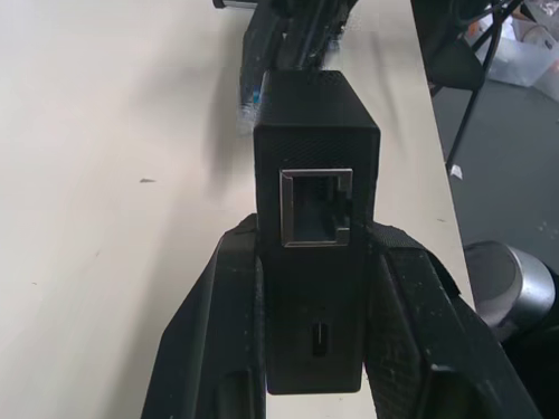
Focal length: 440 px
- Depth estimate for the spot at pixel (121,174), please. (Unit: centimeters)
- Approx. 20.3 centimetres.
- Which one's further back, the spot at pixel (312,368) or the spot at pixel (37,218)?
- The spot at pixel (37,218).
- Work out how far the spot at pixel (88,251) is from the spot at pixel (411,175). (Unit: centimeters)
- Approx. 17.6 centimetres.
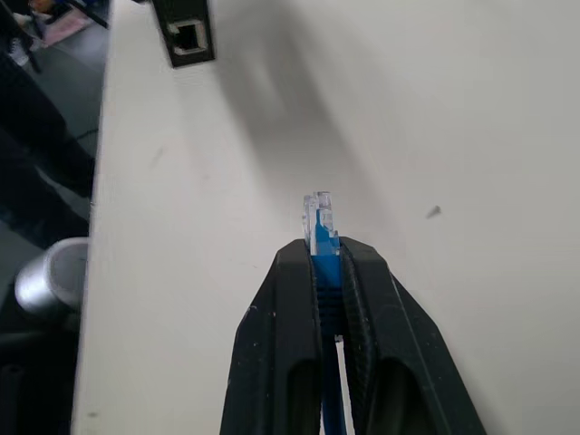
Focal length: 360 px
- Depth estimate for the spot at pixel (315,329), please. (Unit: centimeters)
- Approx. 6.3 centimetres.
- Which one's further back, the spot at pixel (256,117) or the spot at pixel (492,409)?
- The spot at pixel (256,117).
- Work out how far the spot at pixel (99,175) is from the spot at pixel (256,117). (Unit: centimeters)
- Approx. 10.3 centimetres.
